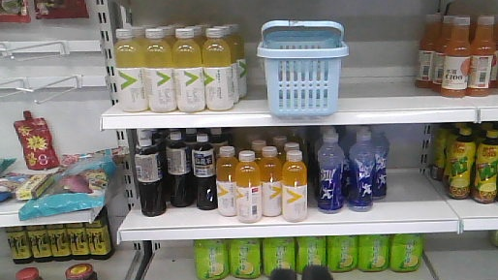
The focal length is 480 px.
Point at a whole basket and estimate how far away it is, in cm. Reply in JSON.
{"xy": [302, 88], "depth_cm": 105.0}
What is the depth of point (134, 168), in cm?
145.6
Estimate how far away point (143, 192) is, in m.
1.261
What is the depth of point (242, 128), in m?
1.350
